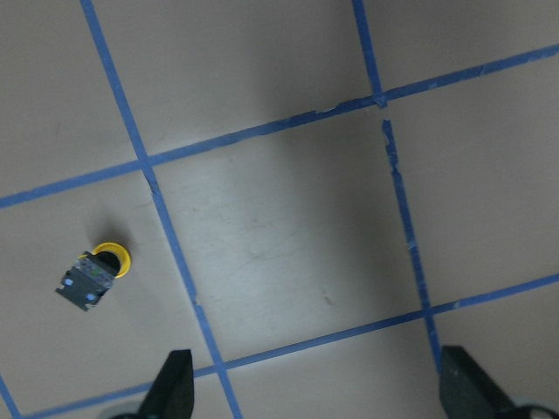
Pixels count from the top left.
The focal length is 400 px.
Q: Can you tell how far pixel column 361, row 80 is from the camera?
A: Around 38.9 centimetres.
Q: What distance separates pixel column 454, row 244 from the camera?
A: The camera is 43.2 centimetres from pixel column 454, row 244.
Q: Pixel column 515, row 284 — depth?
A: About 44.6 centimetres from the camera.
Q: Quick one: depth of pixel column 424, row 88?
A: Looks like 39.3 centimetres.
